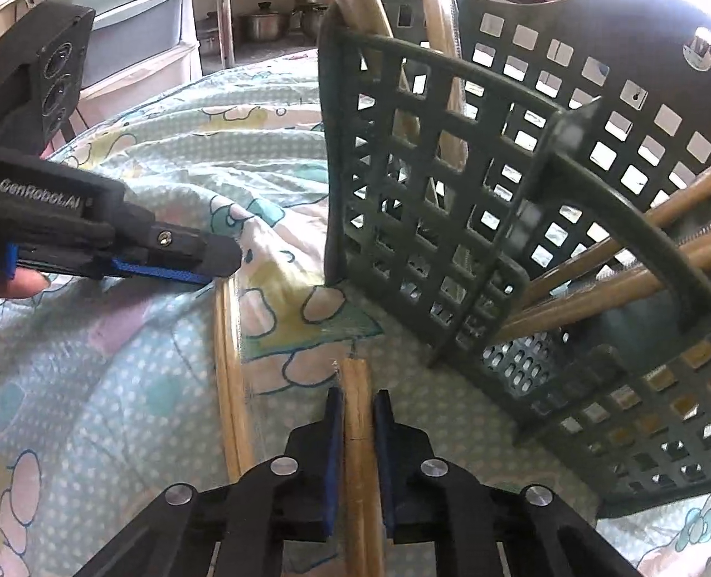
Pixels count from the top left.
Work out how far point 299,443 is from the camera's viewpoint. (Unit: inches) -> 3.4
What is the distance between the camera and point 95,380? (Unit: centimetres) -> 10.5
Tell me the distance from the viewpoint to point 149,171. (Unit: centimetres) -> 18.4
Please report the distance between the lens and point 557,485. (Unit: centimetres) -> 9.4
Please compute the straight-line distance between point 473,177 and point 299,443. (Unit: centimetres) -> 7.9
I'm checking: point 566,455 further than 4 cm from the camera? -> yep
